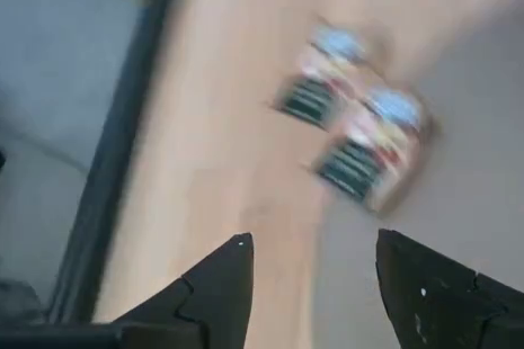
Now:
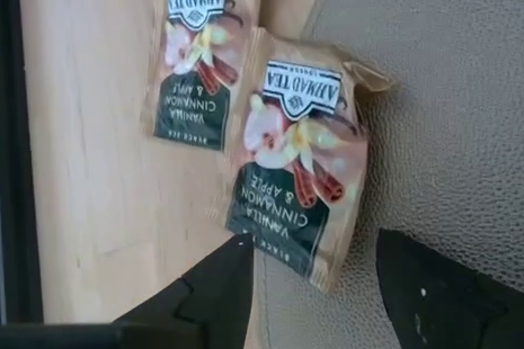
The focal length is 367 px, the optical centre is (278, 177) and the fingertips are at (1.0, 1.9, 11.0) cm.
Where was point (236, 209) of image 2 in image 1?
[328, 159]
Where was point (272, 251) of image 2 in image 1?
[345, 187]
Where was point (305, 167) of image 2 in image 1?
[383, 146]
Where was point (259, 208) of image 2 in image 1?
[343, 161]
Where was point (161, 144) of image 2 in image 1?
[283, 115]
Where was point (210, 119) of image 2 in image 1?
[324, 110]
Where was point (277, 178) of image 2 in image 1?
[362, 148]
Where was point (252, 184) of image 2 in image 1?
[344, 148]
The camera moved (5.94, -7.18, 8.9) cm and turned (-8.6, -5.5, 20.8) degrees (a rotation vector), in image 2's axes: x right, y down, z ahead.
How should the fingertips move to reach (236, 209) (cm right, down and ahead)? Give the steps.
In image 1: (328, 159)
Lens distortion: small
With the camera's turn undone = (328, 159) rotated by (8.6, 5.5, -20.8) degrees = (345, 79)
Parallax in y = 79 − 209 = -130 px
Pixels from centre = 79 − 177 = -98 px
Depth = (focal length × move down − pixels from centre × move ahead) ÷ parallax = (367 × (-7.18) − (-98) × 8.9) ÷ (-130) = (-2635.06 − (-872.2)) ÷ (-130) = -1762.86 ÷ (-130) = 13.6 cm
Right of the camera = (x − centre x) × depth ÷ focal length = (236 − 278) × 13.6 ÷ 367 = -1.6 cm
Down from the camera = (y − centre y) × depth ÷ focal length = (209 − 177) × 13.6 ÷ 367 = 1.2 cm
Offset = (right, down, depth) − fingertips = (-1.6, 1.2, 13.6) − (1.0, 1.9, 11.0) = (-2.6, -0.7, 2.6) cm
If I closed now, would that point be between the fingertips? no
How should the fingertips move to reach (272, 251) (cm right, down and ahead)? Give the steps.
In image 1: (345, 187)
Lens distortion: small
With the camera's turn undone = (345, 187) rotated by (8.6, 5.5, -20.8) degrees = (372, 101)
Parallax in y = 101 − 251 = -150 px
Pixels from centre = 101 − 177 = -76 px
Depth = (focal length × move down − pixels from centre × move ahead) ÷ parallax = (367 × (-7.18) − (-76) × 8.9) ÷ (-150) = (-2635.06 − (-676.4)) ÷ (-150) = -1958.66 ÷ (-150) = 13.1 cm
Right of the camera = (x − centre x) × depth ÷ focal length = (272 − 278) × 13.1 ÷ 367 = -0.2 cm
Down from the camera = (y − centre y) × depth ÷ focal length = (251 − 177) × 13.1 ÷ 367 = 2.6 cm
Offset = (right, down, depth) − fingertips = (-0.2, 2.6, 13.1) − (1.0, 1.9, 11.0) = (-1.2, 0.7, 2.1) cm
If I closed now, would that point be between the fingertips? no
